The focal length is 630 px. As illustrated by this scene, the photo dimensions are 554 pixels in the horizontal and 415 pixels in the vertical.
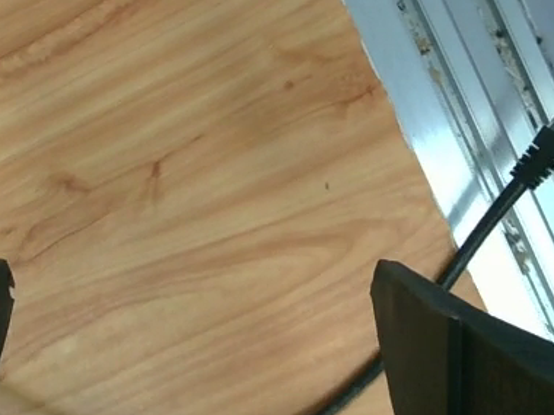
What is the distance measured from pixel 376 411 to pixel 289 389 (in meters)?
0.038

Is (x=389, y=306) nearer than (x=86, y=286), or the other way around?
(x=389, y=306)

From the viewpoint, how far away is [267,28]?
26.0 centimetres

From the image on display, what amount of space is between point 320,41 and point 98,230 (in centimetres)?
12.5

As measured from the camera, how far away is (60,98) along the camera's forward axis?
0.265 m

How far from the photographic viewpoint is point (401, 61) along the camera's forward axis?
0.883 feet

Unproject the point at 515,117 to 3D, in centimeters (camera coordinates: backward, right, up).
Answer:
(-28.6, 10.4, 4.0)

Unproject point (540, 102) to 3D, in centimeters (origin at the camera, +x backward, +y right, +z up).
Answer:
(-29.7, 11.9, 4.8)

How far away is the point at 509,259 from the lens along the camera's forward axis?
0.935 ft

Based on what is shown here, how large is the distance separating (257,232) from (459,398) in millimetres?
174

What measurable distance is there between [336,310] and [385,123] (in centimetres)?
8.2

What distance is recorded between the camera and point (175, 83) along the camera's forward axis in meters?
0.263

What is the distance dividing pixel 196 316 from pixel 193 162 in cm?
6.8

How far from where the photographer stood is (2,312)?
5.46 inches

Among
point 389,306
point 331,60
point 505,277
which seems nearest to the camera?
point 389,306

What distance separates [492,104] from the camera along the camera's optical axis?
280 mm

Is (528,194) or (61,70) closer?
(61,70)

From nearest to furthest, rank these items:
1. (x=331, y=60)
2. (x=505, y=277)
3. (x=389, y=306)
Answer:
1. (x=389, y=306)
2. (x=331, y=60)
3. (x=505, y=277)

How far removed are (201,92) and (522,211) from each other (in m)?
0.151

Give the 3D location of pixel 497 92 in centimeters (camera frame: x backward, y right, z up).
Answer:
(-28.2, 9.5, 5.0)

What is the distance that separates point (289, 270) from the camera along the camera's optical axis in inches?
10.68

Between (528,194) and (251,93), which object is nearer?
(251,93)

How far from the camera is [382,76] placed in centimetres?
26.8
